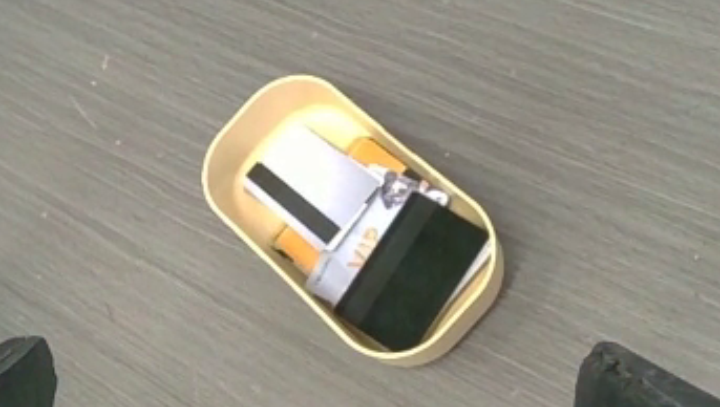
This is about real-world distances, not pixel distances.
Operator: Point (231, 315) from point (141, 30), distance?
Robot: Roughly 23.2 cm.
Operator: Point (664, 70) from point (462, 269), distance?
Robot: Roughly 16.3 cm.
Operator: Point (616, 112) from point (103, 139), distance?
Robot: Roughly 34.4 cm.
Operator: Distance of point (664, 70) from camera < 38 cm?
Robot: no
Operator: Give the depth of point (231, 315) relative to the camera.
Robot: Maybe 55.9 cm.
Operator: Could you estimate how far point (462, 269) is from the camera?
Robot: About 50.7 cm from the camera.
